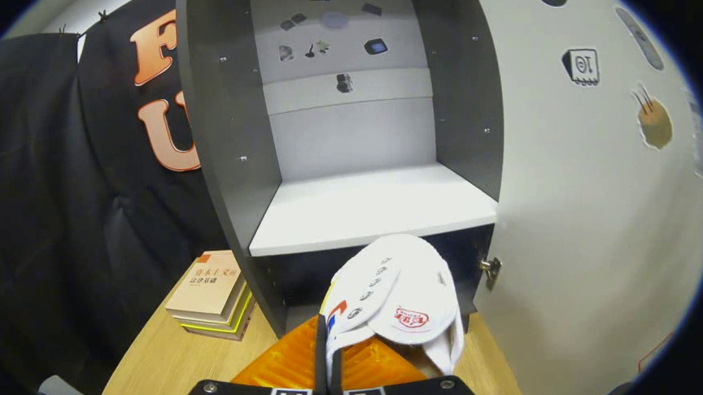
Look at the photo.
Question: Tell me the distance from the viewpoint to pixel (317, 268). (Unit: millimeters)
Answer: 534

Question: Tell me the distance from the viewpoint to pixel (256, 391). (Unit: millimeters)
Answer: 59

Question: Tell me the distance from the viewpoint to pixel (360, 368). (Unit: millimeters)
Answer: 86

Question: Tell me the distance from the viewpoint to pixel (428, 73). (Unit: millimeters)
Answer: 495

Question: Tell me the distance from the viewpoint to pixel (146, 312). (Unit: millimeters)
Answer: 744

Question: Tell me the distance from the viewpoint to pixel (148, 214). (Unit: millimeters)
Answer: 811

